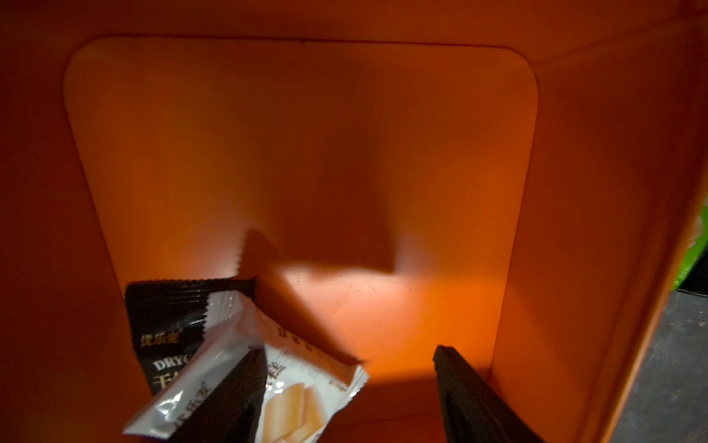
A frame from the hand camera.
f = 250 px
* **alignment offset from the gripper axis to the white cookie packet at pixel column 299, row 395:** 23 mm left and 25 mm down
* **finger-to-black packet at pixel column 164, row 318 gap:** 80 mm
